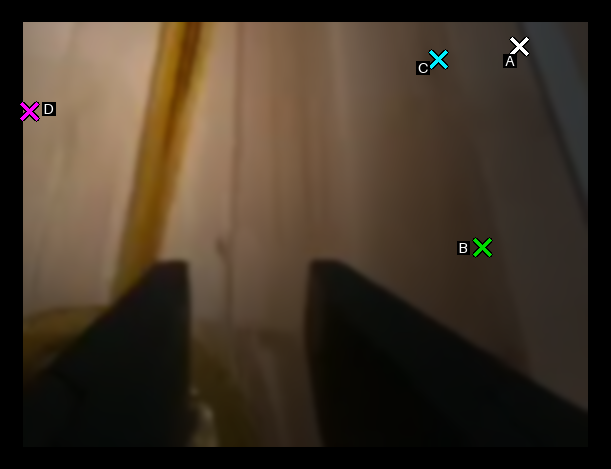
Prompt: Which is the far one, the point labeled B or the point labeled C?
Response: the point labeled C

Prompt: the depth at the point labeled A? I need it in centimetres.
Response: 35 centimeters

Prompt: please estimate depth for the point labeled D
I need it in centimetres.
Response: 25 centimeters

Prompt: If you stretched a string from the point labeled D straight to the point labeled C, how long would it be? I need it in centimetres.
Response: 16 centimeters

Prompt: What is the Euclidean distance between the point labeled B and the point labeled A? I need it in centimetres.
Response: 12 centimeters

